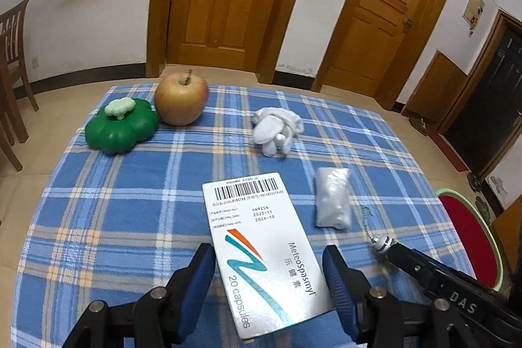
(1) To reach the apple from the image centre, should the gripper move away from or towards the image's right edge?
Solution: away from
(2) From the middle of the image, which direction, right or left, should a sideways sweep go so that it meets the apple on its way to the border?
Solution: left
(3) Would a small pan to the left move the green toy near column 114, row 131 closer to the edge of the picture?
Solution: no
